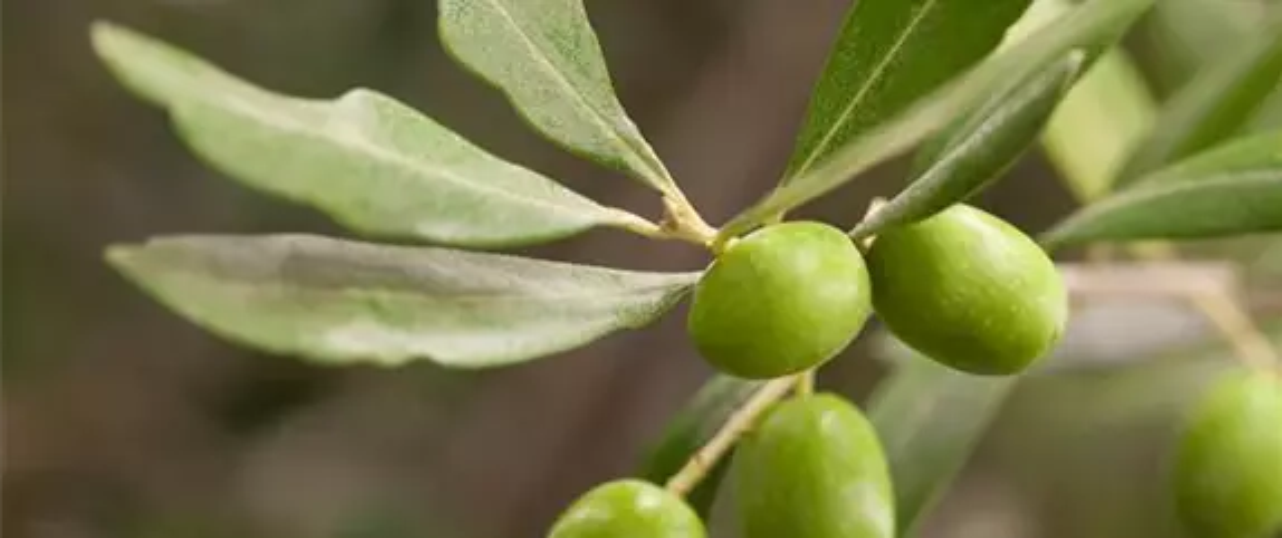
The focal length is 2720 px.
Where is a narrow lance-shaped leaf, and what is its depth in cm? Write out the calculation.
Pixel: (394, 298)
Edge pixels: (108, 257), (680, 298)
Span in pixels = √((680 − 108)² + (298 − 257)²) = 573 px
Real span ≈ 5.2 cm
Depth = focal length × real span / span in pixels = 2720 × 5.2 / 573 = 24.7 cm
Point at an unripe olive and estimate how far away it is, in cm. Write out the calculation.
Pixel: (968, 291)
Edge pixels: (869, 251), (1062, 331)
Span in pixels = √((1062 − 869)² + (331 − 251)²) = 209 px
Real span ≈ 1.9 cm
Depth = focal length × real span / span in pixels = 2720 × 1.9 / 209 = 24.7 cm
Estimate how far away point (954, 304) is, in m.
0.25
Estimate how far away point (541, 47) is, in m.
0.26
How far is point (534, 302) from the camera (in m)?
0.26
